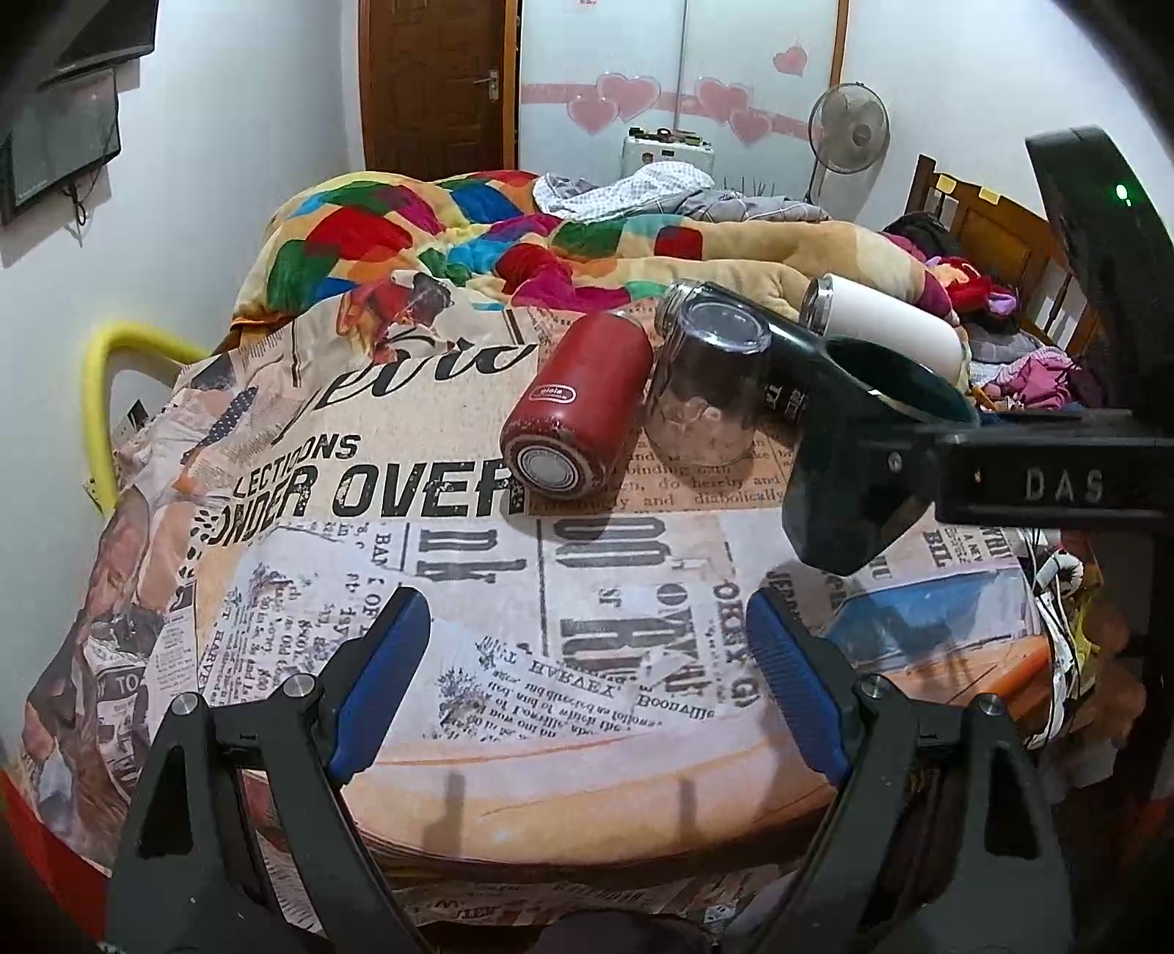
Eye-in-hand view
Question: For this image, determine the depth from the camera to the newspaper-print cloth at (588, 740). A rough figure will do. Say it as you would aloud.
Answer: Seventeen centimetres

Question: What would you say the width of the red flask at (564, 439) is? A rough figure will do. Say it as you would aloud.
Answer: Six centimetres

